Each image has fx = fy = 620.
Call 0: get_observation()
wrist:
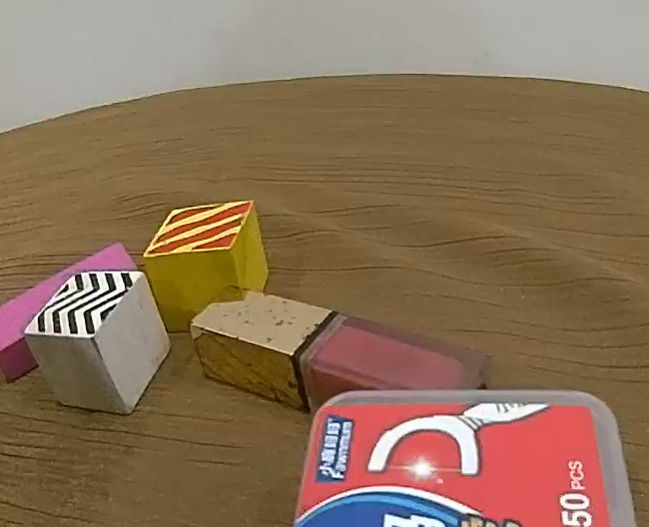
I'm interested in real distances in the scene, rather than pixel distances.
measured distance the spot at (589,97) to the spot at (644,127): 55 millimetres.
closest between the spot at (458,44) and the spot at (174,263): The spot at (174,263).
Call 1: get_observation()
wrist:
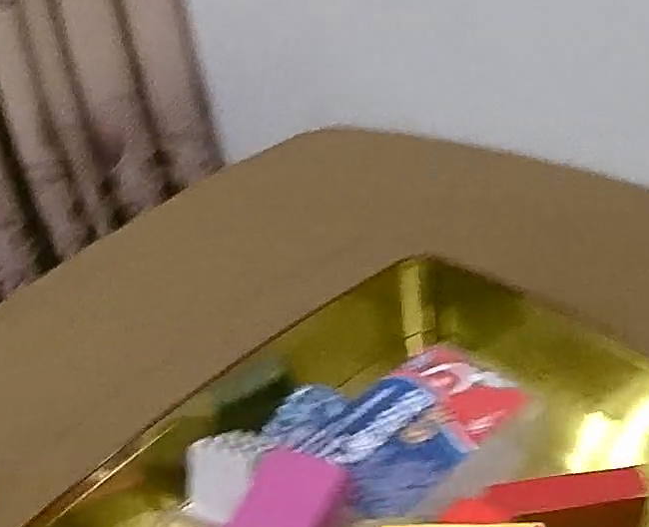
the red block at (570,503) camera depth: 181 millimetres.
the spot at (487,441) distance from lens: 211 millimetres.
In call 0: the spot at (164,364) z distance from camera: 190 millimetres.
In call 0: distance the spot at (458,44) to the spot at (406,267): 277 millimetres.
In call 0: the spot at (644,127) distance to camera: 317 millimetres.
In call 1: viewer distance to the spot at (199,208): 584 millimetres.
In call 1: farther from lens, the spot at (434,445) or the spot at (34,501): The spot at (34,501).
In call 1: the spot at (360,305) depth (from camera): 292 millimetres.
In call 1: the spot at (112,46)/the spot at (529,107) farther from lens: The spot at (112,46).
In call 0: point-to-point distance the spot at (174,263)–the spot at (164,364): 32 millimetres.
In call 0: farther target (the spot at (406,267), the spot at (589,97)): The spot at (589,97).
